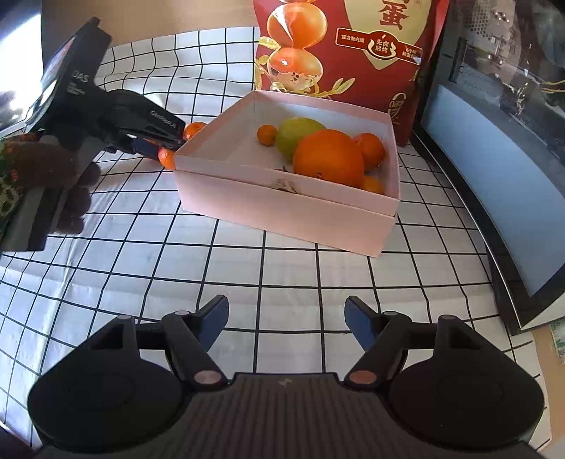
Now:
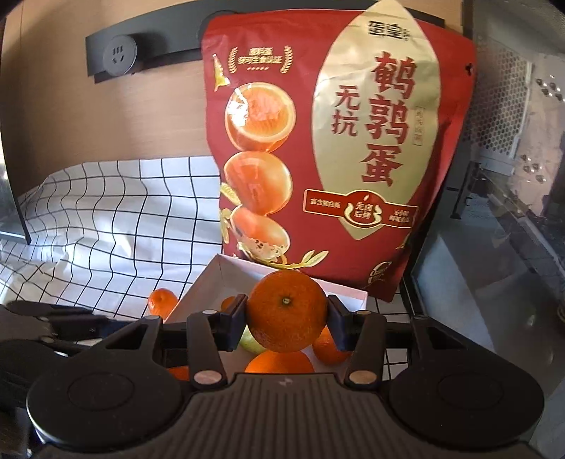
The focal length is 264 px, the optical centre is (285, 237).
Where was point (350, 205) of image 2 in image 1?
[371, 41]
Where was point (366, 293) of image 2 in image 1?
[388, 116]
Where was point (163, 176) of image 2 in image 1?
[199, 44]
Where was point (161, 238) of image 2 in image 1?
[194, 94]
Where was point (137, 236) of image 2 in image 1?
[169, 93]
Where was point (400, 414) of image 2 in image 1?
on the gripper
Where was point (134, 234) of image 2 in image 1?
[166, 91]
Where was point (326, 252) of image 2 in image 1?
[353, 80]
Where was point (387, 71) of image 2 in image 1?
out of view
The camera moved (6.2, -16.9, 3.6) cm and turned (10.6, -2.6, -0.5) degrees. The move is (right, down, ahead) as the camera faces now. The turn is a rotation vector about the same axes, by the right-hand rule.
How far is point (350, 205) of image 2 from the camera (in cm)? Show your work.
In image 1: (371, 41)
Lens distortion: too large to triangulate
Estimated depth ≈ 25.8 cm
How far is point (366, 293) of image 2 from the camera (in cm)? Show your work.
In image 1: (388, 116)
Lens distortion: too large to triangulate
Estimated depth ≈ 29.0 cm
